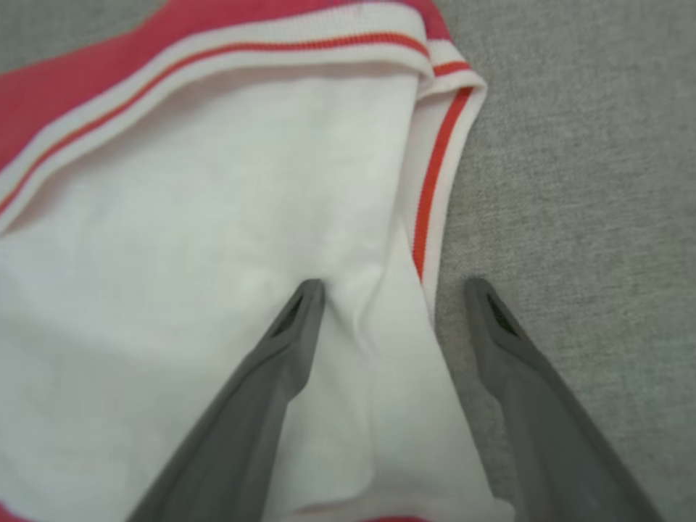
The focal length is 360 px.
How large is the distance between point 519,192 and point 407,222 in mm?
31

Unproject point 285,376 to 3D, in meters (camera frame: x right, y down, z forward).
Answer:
(-0.014, 0.025, 0.080)

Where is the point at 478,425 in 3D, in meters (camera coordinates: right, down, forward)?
(0.034, 0.043, 0.090)

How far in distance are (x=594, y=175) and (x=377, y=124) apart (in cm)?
5.9

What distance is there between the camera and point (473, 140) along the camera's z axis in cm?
9.6

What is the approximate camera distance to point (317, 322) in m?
0.097

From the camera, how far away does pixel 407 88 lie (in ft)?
0.295

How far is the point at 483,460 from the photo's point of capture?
0.292ft

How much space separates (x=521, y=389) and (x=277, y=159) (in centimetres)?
8.5

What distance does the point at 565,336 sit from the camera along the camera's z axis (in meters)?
0.087

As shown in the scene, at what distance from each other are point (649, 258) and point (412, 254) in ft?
0.200

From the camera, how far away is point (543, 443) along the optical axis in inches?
2.41

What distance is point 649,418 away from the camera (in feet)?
0.269

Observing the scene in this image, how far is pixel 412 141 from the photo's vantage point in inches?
3.81

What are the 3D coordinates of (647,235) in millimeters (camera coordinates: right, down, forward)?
(77, -7, 85)

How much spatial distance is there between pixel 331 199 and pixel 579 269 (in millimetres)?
68

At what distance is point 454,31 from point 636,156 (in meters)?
0.062

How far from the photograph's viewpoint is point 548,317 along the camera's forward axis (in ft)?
0.290
